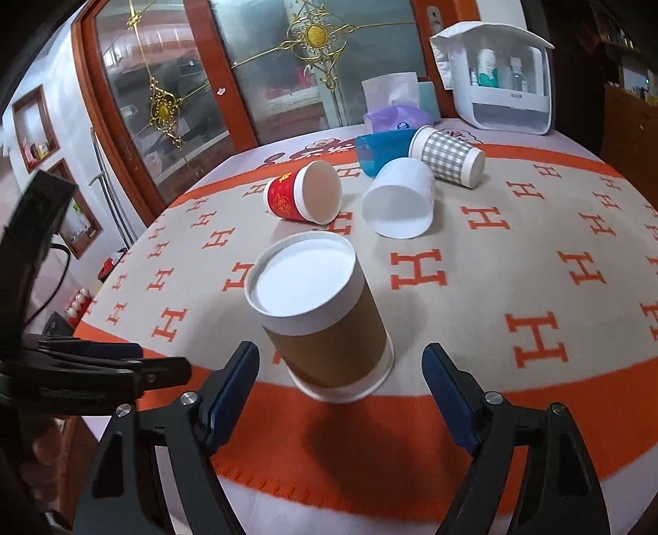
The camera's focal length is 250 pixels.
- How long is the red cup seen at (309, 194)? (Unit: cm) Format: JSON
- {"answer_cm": 9.1}
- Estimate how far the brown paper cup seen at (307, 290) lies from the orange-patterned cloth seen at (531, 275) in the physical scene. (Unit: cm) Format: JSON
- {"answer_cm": 19.3}
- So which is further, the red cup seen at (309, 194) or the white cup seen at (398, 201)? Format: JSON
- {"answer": "red cup"}
